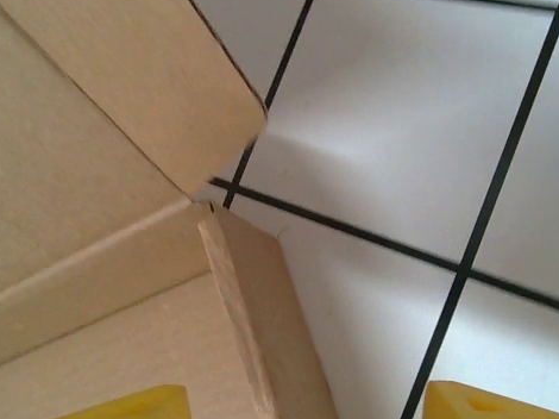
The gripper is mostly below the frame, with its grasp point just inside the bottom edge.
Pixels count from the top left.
If the end effector should aim straight at the box located at [80, 98], what in-plane move is needed? Answer in a sentence. Jog 5.2 cm left and 5.2 cm up.
Given the gripper's current pointing direction, how far ahead of the fingertips is the box located at [80, 98]? Tell me briefly. About 4.3 cm, forward only.
